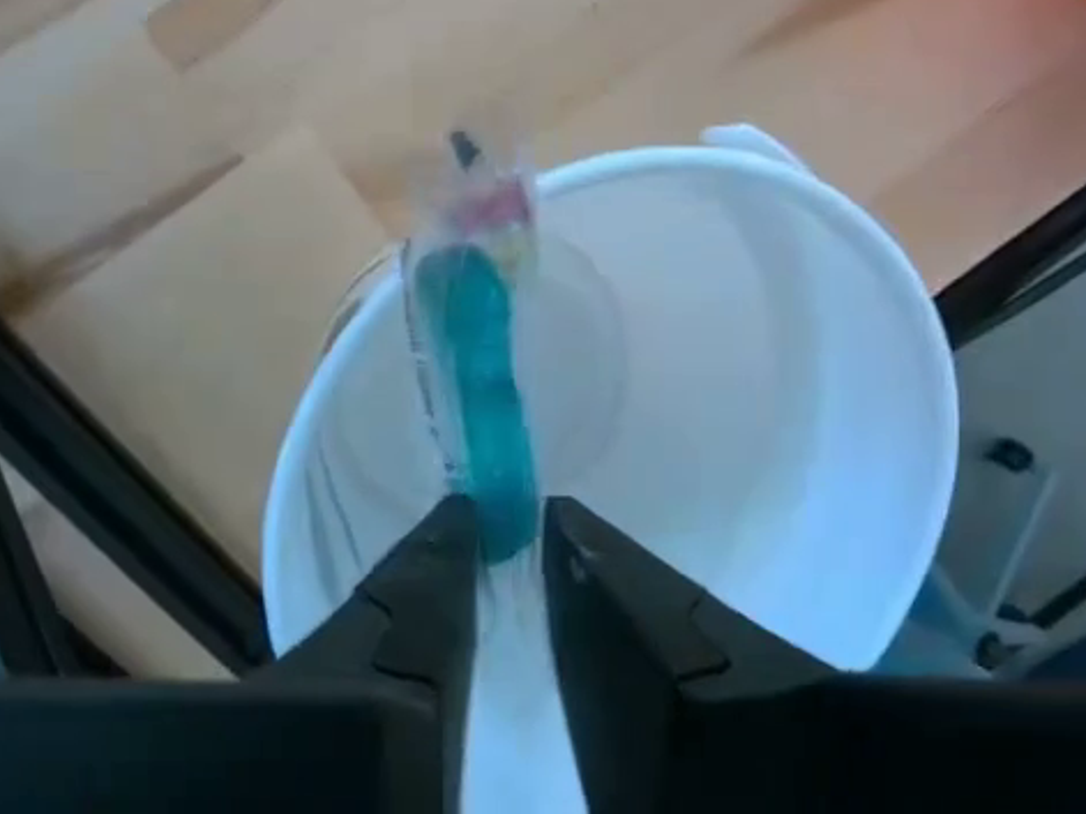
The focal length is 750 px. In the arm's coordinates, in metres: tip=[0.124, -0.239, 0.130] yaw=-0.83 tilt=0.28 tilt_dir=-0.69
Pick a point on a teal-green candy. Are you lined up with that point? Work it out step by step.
Teal-green candy: pixel (478, 386)
Spot straight below the gripper: (517, 536)
Error right in the picture ≈ -0.004 m
Error up in the picture ≈ 0.021 m
Picture right, in the arm's axes = (cos(yaw), sin(yaw)) = (cos(-0.83), sin(-0.83)) = (0.675, -0.738)
Picture up, in the arm's axes = (-sin(yaw), cos(yaw)) = (0.738, 0.675)
Move = error right × picture right + error up × picture up = -0.004 × (0.675, -0.738) + 0.021 × (0.738, 0.675) = (0.013, 0.017) m
Goal = tip + move = (0.124, -0.239) + (0.013, 0.017) = (0.137, -0.222) m
Distance to move = √(0.013² + 0.017²) = 0.021 m
Lined up (within 0.02 m)? 0.021 ≥ 0.02, so no
